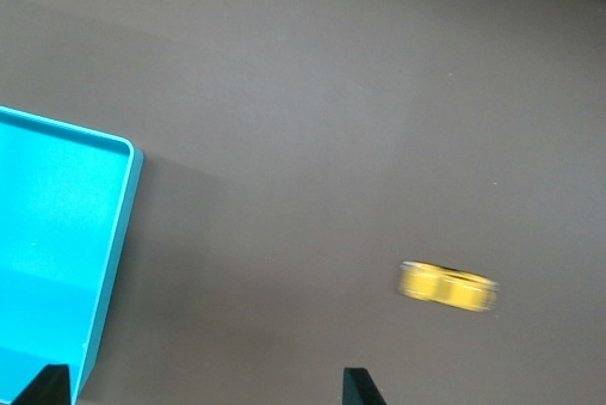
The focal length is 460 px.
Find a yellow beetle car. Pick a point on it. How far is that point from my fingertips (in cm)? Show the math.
Where the fingertips would meet: at (208, 377), depth ≈ 16.4 cm
Yellow beetle car: at (426, 281), depth ≈ 60.6 cm
Forward = object depth − fingertip depth = 60.6 − 16.4 = 44.2 cm
Right of the fingertips ≈ 25.9 cm
Down from the fingertips ≈ 4.2 cm
Total distance = √(forward² + right² + down²) = √(44.2² + 25.9² + 4.2²) = 51.4 cm
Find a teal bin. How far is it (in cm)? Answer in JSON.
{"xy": [12, 202], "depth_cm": 59.6}
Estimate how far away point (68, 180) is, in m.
0.594
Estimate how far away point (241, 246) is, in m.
0.604
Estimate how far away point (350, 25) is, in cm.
57.8
